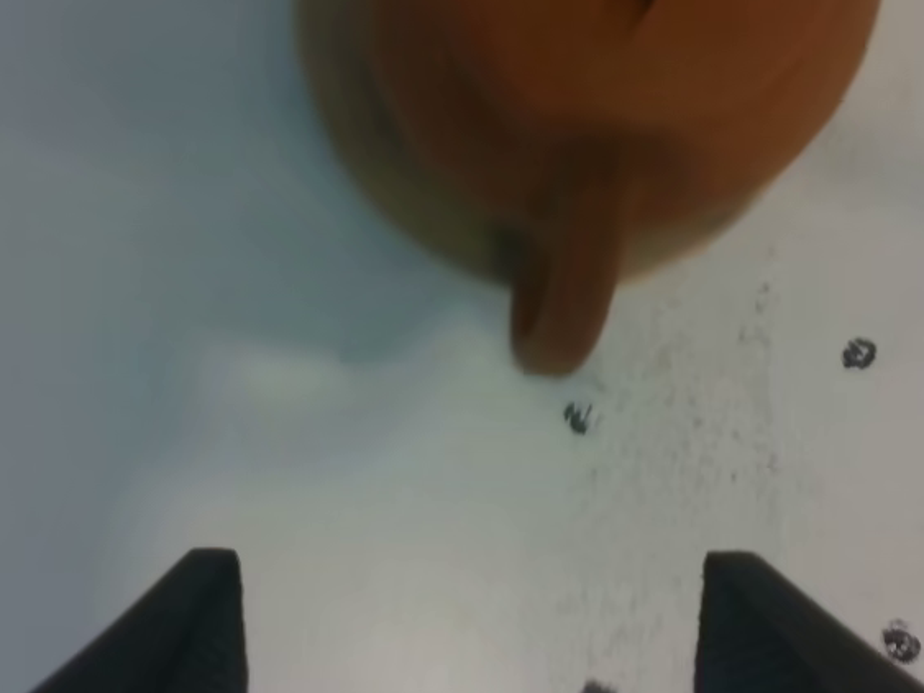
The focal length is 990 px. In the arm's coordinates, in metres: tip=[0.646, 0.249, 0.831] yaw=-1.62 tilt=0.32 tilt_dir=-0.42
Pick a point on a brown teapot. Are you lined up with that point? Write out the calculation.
Brown teapot: pixel (611, 94)
Going straight down, the gripper lands at: (415, 436)
Error right in the picture ≈ 0.025 m
Error up in the picture ≈ 0.063 m
Picture right, in the arm's axes = (cos(yaw), sin(yaw)) = (cos(-1.62), sin(-1.62)) = (-0.049, -0.999)
Picture up, in the arm's axes = (-sin(yaw), cos(yaw)) = (0.999, -0.049)
Move = error right × picture right + error up × picture up = 0.025 × (-0.049, -0.999) + 0.063 × (0.999, -0.049) = (0.062, -0.028) m
New position = tip + move = (0.646, 0.249) + (0.062, -0.028) = (0.708, 0.221) m
Length of the move = √(0.062² + (-0.028)²) = 0.068 m
Lined up (within 0.02 m)? 0.068 ≥ 0.02, so no
